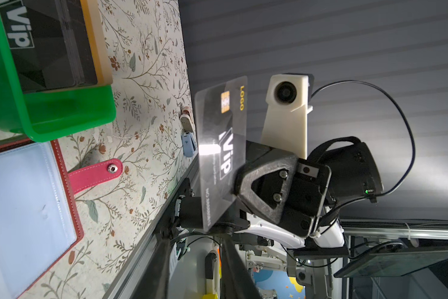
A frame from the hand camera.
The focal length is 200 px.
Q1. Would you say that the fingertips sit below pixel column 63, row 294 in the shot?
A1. no

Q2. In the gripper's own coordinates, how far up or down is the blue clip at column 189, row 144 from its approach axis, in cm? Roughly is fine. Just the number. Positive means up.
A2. -17

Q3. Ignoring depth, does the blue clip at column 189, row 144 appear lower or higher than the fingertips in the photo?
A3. higher

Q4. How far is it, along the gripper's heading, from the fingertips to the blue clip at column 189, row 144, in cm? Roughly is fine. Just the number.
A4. 41

